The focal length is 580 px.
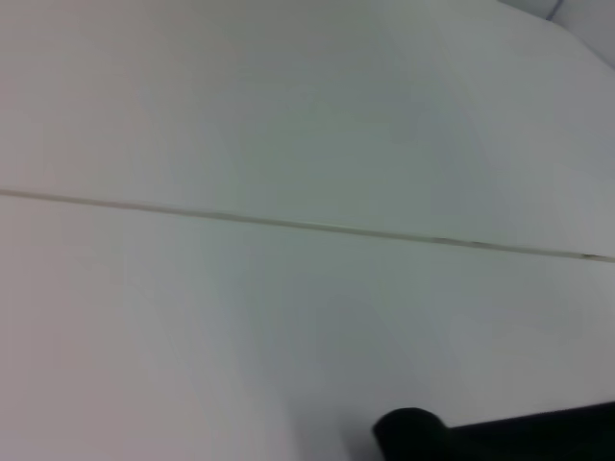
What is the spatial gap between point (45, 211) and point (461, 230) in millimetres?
240

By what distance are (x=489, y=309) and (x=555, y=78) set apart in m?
0.503

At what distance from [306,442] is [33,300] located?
111 mm

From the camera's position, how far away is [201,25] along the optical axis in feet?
1.393

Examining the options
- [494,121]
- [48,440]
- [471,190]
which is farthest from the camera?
[494,121]

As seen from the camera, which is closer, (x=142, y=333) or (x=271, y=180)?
(x=142, y=333)

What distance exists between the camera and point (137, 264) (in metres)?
0.242

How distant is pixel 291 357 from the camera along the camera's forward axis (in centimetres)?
24.0

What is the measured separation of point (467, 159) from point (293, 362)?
0.876 feet

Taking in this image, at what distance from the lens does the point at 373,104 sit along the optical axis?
0.449 metres

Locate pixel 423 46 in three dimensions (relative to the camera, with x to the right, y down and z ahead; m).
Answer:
(0.123, -0.189, 0.595)

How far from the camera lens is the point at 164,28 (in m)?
0.399

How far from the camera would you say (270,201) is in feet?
1.013

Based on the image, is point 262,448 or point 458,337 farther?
point 458,337

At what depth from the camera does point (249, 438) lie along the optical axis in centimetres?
20.6

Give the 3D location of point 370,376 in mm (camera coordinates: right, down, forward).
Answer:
(30, 61, 250)

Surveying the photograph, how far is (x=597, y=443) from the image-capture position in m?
0.255

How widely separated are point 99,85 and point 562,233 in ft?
1.054

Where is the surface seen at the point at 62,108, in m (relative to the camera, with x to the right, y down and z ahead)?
(-0.119, -0.063, 0.294)

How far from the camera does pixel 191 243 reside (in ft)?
0.862

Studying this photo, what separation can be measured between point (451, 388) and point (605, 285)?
0.621ft

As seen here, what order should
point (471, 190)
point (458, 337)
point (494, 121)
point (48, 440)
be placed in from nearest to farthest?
point (48, 440), point (458, 337), point (471, 190), point (494, 121)
